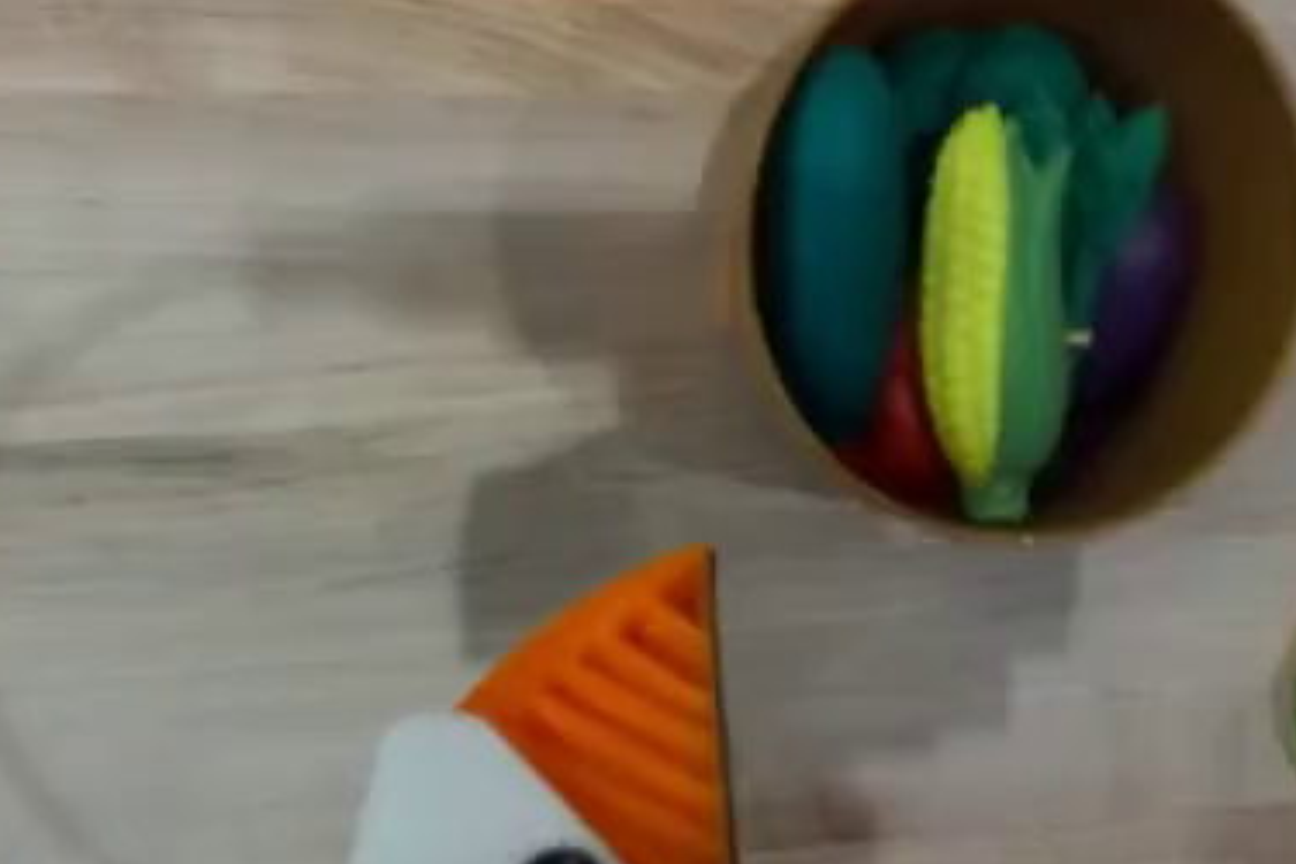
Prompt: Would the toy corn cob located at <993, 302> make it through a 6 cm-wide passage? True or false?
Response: true

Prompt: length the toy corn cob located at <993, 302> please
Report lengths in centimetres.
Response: approximately 9.8 cm

